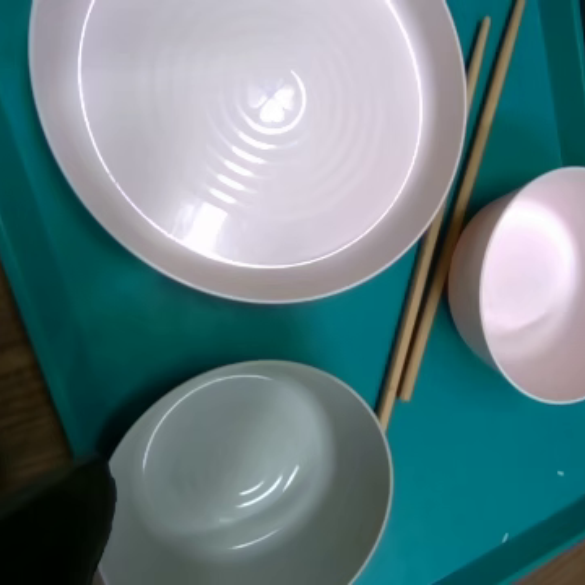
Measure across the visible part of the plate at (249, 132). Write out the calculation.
Actual size: about 18.0 cm
Edge pixels: (52, 151), (460, 151)
Apparent size = 460 - 52 = 408 px
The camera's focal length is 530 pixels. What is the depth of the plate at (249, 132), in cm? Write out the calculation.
Depth = focal length * actual size / apparent size = 530 * 18.0 / 408 = 23.4 cm
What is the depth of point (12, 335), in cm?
21.6
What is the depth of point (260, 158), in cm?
24.4
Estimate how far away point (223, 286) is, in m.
0.23
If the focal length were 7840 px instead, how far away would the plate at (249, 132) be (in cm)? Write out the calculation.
Depth = focal length * actual size / apparent size = 7840 * 18.0 / 408 = 345.9 cm
